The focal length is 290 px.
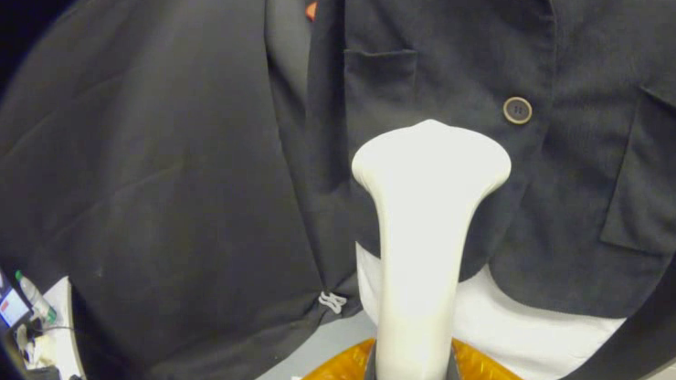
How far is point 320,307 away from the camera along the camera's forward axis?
0.568 m

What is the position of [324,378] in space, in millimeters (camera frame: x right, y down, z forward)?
(-11, 81, 91)

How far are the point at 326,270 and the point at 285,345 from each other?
7.78 inches

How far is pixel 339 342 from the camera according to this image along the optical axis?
0.495 meters

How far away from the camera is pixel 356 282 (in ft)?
1.911

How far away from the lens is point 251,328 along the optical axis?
50.6cm

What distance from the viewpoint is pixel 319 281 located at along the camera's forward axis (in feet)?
1.861

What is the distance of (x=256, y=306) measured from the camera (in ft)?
1.668

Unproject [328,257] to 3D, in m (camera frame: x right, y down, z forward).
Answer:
(-0.022, 0.147, 0.561)

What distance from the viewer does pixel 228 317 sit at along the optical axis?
48.3cm

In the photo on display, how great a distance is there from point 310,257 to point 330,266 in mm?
50

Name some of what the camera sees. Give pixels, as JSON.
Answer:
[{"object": "white dress form", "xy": [525, 330]}, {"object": "patch pocket", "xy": [659, 174]}]

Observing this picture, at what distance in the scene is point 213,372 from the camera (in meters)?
0.428
